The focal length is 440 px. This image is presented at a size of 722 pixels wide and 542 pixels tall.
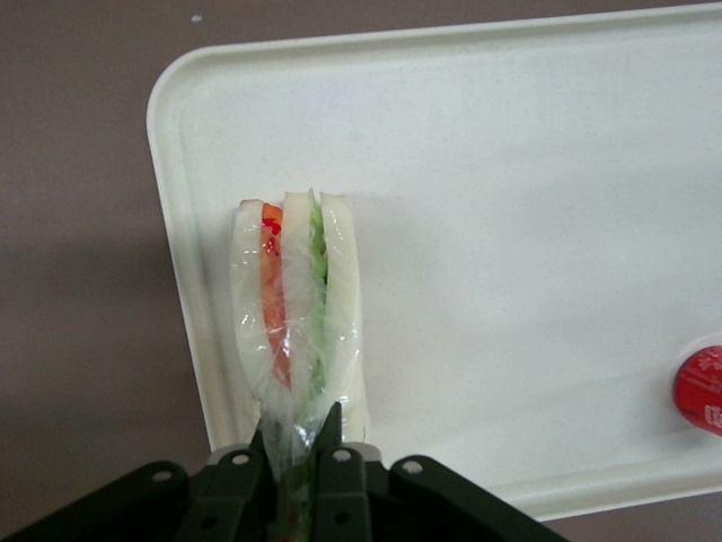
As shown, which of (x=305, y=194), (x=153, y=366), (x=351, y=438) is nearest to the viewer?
(x=351, y=438)

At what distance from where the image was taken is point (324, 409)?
13.3 centimetres

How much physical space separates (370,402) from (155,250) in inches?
5.41

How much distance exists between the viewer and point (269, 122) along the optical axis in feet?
0.686

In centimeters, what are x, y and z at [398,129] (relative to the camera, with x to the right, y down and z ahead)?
(1.7, -7.3, 21.6)

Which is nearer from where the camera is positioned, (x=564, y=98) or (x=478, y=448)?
(x=564, y=98)

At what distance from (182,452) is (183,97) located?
18.3cm

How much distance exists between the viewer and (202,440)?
0.238 metres

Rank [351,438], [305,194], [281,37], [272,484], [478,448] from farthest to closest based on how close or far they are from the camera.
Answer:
[478,448], [281,37], [305,194], [351,438], [272,484]

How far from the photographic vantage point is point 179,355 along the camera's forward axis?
0.750 ft

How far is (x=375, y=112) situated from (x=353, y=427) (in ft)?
0.482

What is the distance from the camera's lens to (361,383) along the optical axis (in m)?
0.154

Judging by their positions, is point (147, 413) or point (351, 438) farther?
point (147, 413)

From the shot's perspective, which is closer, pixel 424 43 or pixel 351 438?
pixel 351 438

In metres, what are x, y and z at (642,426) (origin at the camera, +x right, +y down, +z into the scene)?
(0.166, 0.089, 0.260)

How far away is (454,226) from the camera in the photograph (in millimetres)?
227

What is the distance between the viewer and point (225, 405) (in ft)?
0.758

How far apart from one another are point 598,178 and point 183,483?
0.232 meters

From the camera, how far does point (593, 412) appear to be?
10.03 inches

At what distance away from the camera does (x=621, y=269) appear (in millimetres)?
240

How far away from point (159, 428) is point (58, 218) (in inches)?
4.68

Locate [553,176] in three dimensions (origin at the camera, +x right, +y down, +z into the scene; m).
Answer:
(0.098, -0.052, 0.227)

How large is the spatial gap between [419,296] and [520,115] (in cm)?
10.5
